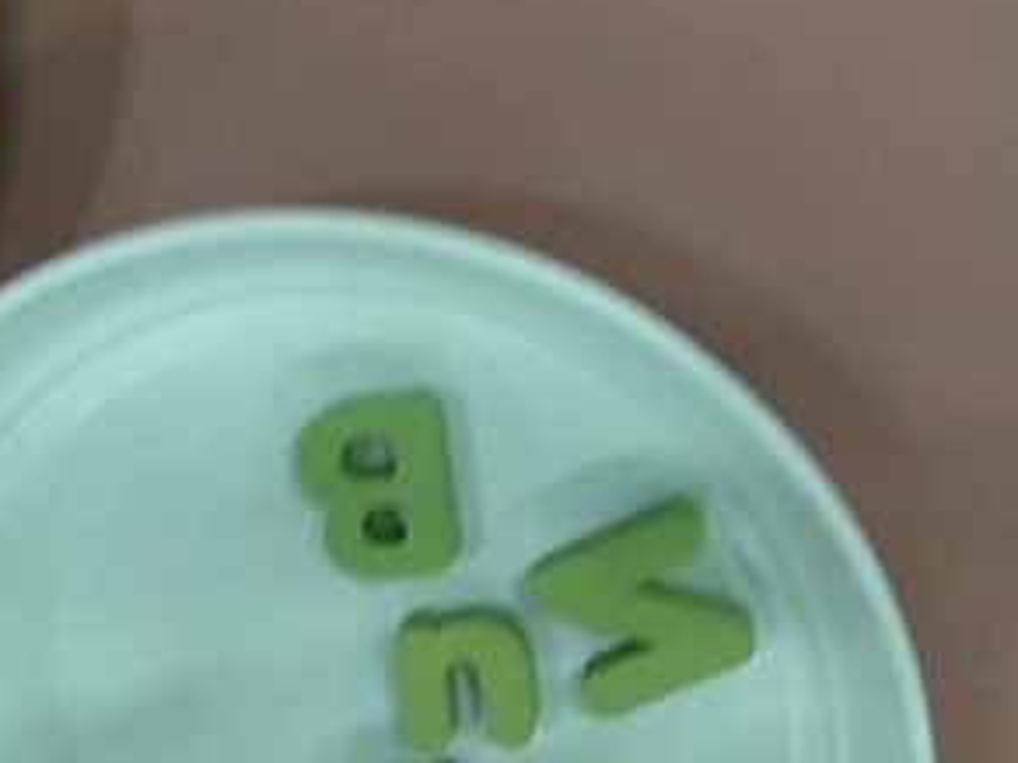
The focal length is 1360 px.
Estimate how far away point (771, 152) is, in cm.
22.4
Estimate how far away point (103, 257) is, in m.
0.21
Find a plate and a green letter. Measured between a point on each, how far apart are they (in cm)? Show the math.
Plate: pixel (117, 551), depth ≈ 24.2 cm
Green letter: pixel (687, 638), depth ≈ 22.7 cm
Difference across the image ≈ 10.2 cm
Depth difference = 24.2 - 22.7 = 1.5 cm
Distance = √(difference across the image² + depth difference²) = √(10.2² + 1.5²) = 10.3 cm
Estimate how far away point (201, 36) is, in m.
0.23
